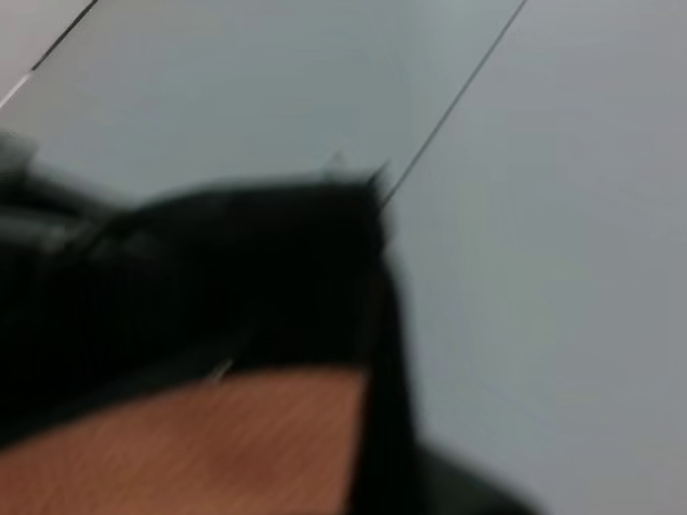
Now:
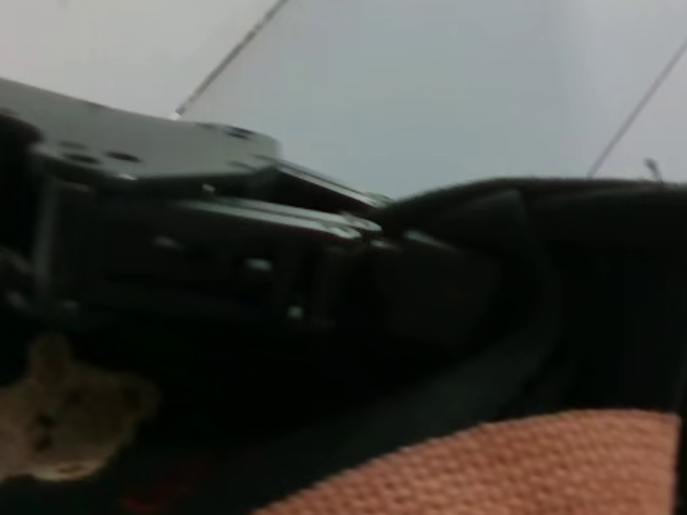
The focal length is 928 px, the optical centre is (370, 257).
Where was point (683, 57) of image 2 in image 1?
[515, 18]
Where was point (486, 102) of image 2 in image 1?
[332, 64]
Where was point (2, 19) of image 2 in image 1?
out of view
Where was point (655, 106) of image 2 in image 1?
[491, 66]
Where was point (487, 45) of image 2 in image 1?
[332, 7]
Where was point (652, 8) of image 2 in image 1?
out of view
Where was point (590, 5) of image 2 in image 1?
out of view
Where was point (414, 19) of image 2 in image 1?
out of view
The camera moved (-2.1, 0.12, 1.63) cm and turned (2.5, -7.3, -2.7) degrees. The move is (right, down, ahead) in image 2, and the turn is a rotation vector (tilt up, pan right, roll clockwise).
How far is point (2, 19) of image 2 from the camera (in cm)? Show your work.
Match in image 1: out of view, so can't triangulate
Depth ~ 78.2 cm
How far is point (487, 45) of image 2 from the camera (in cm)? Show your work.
Match in image 1: (332, 7)
Lens distortion: small
With the camera's turn undone = (332, 7) rotated by (-2.5, 7.3, 2.7) degrees = (461, 50)
Parallax in x = 461 - 487 = -26 px
Pixels from centre = 461 - 370 = 91 px
Depth = (focal length * move right - pixels from centre * move ahead) / parallax = (928 * (-2.1) - 91 * 1.63) / (-26) = (-1948.8 - 148.33) / (-26) = -2097.13 / (-26) = 80.7 cm
